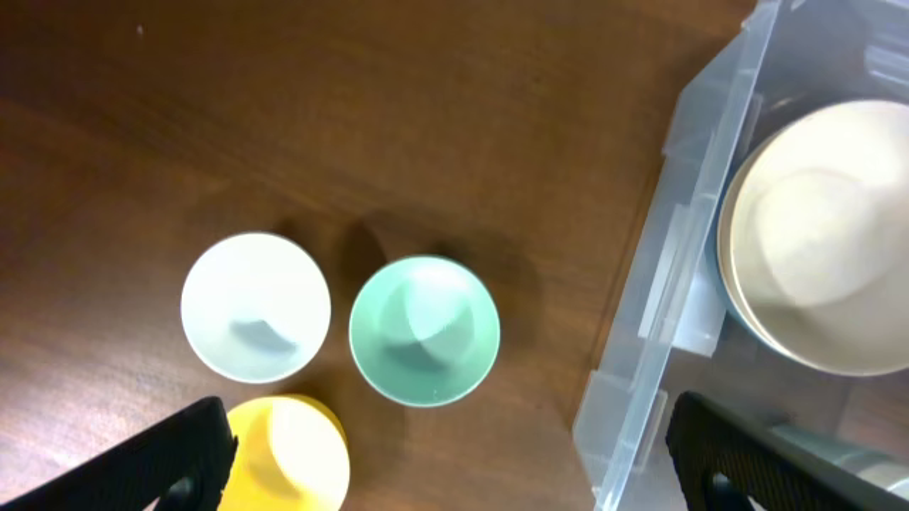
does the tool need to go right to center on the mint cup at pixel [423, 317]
no

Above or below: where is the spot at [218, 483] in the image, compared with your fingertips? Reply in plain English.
The spot at [218, 483] appears below the fingertips in the image.

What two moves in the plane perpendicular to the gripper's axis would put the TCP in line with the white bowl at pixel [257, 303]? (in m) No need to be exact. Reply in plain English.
In the gripper frame, pointing the fingers straight at the white bowl at pixel [257, 303] calls for a shift of 0.18 metres left and 0.15 metres down.

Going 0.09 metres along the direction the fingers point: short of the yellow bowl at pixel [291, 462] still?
yes

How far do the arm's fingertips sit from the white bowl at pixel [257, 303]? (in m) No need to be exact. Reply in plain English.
Straight-line range from the fingertips to the white bowl at pixel [257, 303]: 0.36 metres.

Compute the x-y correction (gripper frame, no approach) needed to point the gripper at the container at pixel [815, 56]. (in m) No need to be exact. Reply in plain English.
To center the container at pixel [815, 56] on the tool axis, the gripper moves 0.27 metres right and 0.06 metres up.

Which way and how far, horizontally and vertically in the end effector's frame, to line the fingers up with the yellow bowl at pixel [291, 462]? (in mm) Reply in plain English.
To line the gripper up with the yellow bowl at pixel [291, 462] in its own frame, it should move 147 millimetres left and 274 millimetres down.

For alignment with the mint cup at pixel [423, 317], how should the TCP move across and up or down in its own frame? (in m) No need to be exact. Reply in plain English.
Aligning the claw with the mint cup at pixel [423, 317] in the tool frame takes 0.03 metres left and 0.16 metres down.

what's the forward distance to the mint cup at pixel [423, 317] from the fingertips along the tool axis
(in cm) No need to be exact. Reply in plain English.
The along-axis distance from the fingertips to the mint cup at pixel [423, 317] works out to 28 centimetres.

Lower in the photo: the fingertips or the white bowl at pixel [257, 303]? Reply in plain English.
In the photo, the fingertips appear lower than the white bowl at pixel [257, 303].

